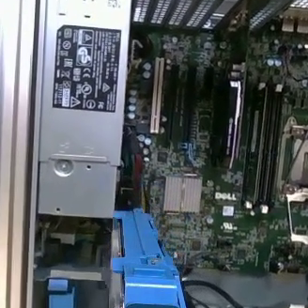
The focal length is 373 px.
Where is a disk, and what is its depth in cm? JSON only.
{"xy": [145, 285], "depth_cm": 12.5}
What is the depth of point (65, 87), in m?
0.29
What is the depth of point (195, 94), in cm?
43.9
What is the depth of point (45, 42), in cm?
28.8
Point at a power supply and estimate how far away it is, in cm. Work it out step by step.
Pixel: (80, 106)
Edge pixels: (35, 87), (124, 92)
Span in pixels = sqrt((124 - 35)^2 + (92 - 87)^2) = 89 px
Actual span ≈ 6.9 cm
Distance from the camera = focal length * actual span / span in pixels = 373 * 6.9 / 89 = 28.9 cm
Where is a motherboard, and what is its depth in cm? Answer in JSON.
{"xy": [244, 173], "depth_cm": 45.2}
